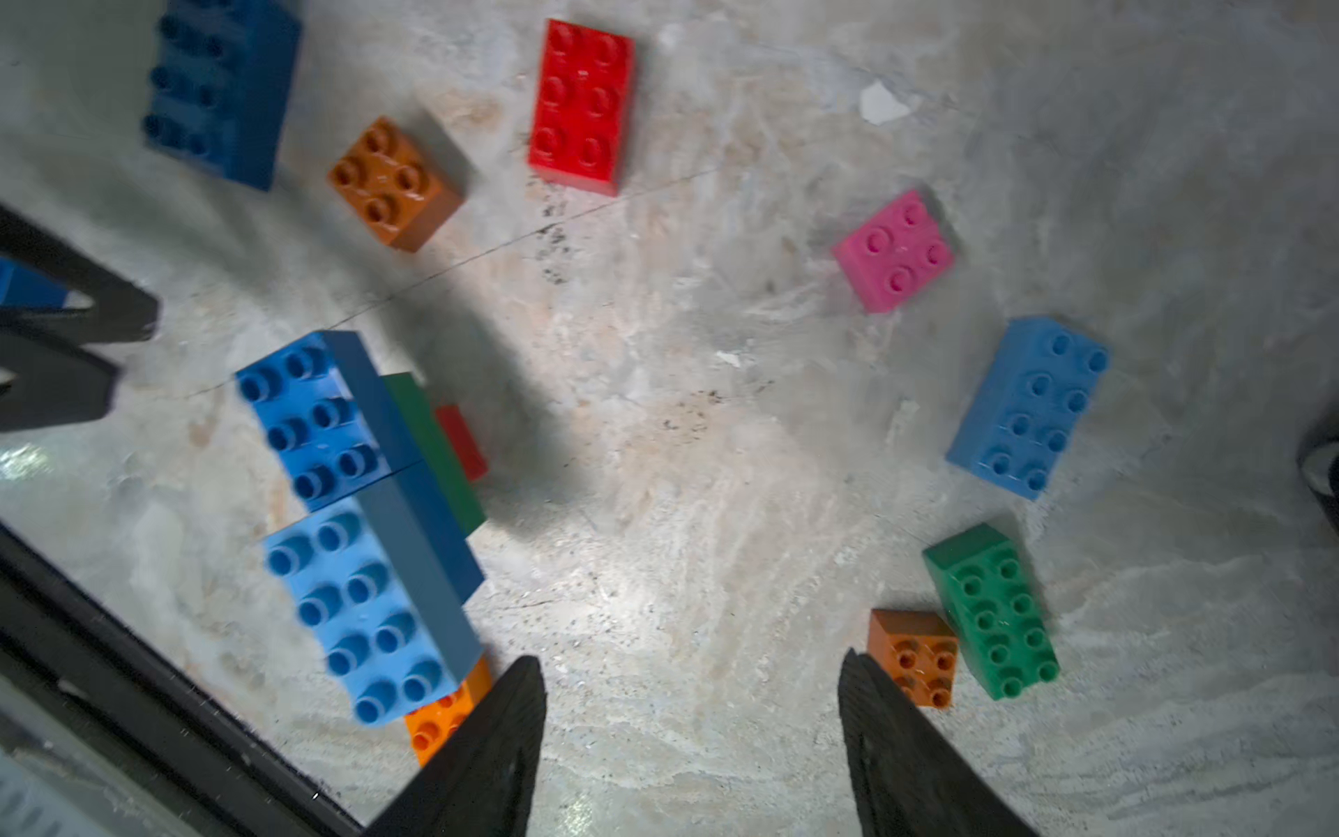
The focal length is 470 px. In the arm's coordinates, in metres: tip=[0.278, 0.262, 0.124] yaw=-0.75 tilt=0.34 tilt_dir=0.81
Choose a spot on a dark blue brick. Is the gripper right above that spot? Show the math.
Dark blue brick: pixel (220, 79)
Going straight down, the gripper lands at: (679, 498)
Offset right in the image ≈ -0.166 m
Offset up in the image ≈ 0.150 m
Image right, in the arm's axes = (cos(yaw), sin(yaw)) = (cos(-0.75), sin(-0.75)) = (0.732, -0.682)
Image up, in the arm's axes = (-sin(yaw), cos(yaw)) = (0.682, 0.732)
Move = offset right × image right + offset up × image up = -0.166 × (0.732, -0.682) + 0.150 × (0.682, 0.732) = (-0.019, 0.223) m
Target = tip + move = (0.278, 0.262) + (-0.019, 0.223) = (0.259, 0.485) m
Length of the move = √((-0.019)² + 0.223²) = 0.224 m
Lined up (within 0.02 m)? 0.224 ≥ 0.02, so no
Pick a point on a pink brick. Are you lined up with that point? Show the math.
Pink brick: pixel (895, 254)
Going straight down, the gripper lands at: (679, 498)
Offset right in the image ≈ 0.082 m
Offset up in the image ≈ 0.097 m
Image right, in the arm's axes = (cos(yaw), sin(yaw)) = (cos(-0.75), sin(-0.75)) = (0.732, -0.682)
Image up, in the arm's axes = (-sin(yaw), cos(yaw)) = (0.682, 0.732)
Move = offset right × image right + offset up × image up = 0.082 × (0.732, -0.682) + 0.097 × (0.682, 0.732) = (0.126, 0.015) m
Target = tip + move = (0.278, 0.262) + (0.126, 0.015) = (0.404, 0.277) m
Length of the move = √(0.126² + 0.015²) = 0.127 m
Lined up (within 0.02 m)? 0.127 ≥ 0.02, so no
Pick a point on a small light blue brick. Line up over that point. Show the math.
Small light blue brick: pixel (1034, 396)
Going straight down, the gripper lands at: (679, 498)
Offset right in the image ≈ 0.140 m
Offset up in the image ≈ 0.047 m
Image right, in the arm's axes = (cos(yaw), sin(yaw)) = (cos(-0.75), sin(-0.75)) = (0.732, -0.682)
Image up, in the arm's axes = (-sin(yaw), cos(yaw)) = (0.682, 0.732)
Move = offset right × image right + offset up × image up = 0.140 × (0.732, -0.682) + 0.047 × (0.682, 0.732) = (0.135, -0.061) m
Target = tip + move = (0.278, 0.262) + (0.135, -0.061) = (0.413, 0.201) m
Length of the move = √(0.135² + (-0.061)²) = 0.148 m
Already lined up (within 0.02 m)? 0.148 ≥ 0.02, so no
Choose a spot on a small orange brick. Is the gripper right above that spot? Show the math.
Small orange brick: pixel (402, 196)
Going straight down, the gripper lands at: (679, 498)
Offset right in the image ≈ -0.106 m
Offset up in the image ≈ 0.115 m
Image right, in the arm's axes = (cos(yaw), sin(yaw)) = (cos(-0.75), sin(-0.75)) = (0.732, -0.682)
Image up, in the arm's axes = (-sin(yaw), cos(yaw)) = (0.682, 0.732)
Move = offset right × image right + offset up × image up = -0.106 × (0.732, -0.682) + 0.115 × (0.682, 0.732) = (0.001, 0.156) m
Target = tip + move = (0.278, 0.262) + (0.001, 0.156) = (0.279, 0.418) m
Length of the move = √(0.001² + 0.156²) = 0.156 m
Lined up (within 0.02 m)? 0.156 ≥ 0.02, so no
